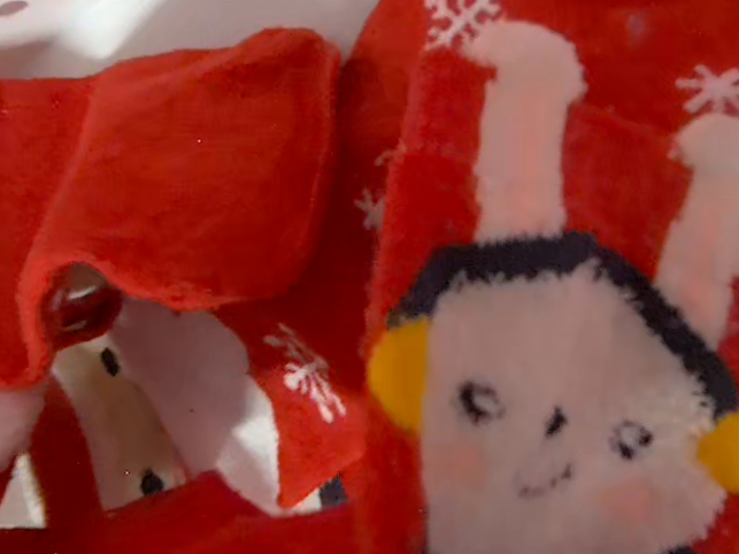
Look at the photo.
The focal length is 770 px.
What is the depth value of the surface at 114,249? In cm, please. 14.1
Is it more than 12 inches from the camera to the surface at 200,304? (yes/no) No
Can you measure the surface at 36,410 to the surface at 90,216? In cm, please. 5.6
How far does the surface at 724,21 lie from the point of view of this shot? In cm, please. 13.3
